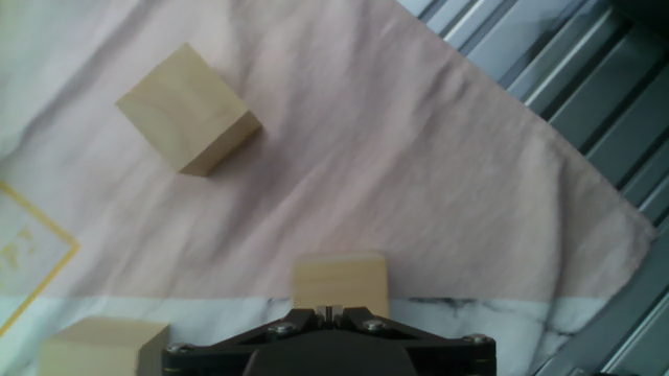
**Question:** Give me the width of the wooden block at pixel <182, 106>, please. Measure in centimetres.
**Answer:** 7.3 centimetres

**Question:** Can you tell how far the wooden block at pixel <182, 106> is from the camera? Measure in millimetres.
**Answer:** 295 millimetres

